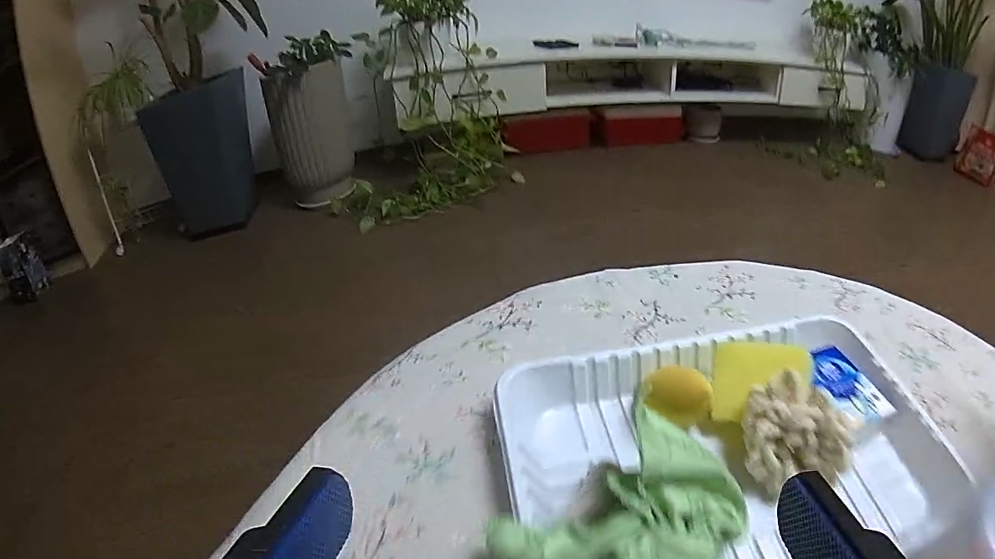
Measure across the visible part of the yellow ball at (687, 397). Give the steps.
True size ~ 4.4 cm
Opposite edges: (650, 373), (710, 412)
Size in pixels = sqrt((710 - 650)**2 + (412 - 373)**2) = 72 px
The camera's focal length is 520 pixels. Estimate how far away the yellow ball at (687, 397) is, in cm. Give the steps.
Depth = focal length * true size / size in pixels = 520 * 4.4 / 72 = 31.8 cm
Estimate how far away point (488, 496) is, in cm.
28.2
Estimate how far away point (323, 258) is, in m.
1.35
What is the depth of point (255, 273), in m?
1.31
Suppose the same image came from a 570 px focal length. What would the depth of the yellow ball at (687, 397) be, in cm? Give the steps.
Depth = focal length * true size / size in pixels = 570 * 4.4 / 72 = 34.8 cm
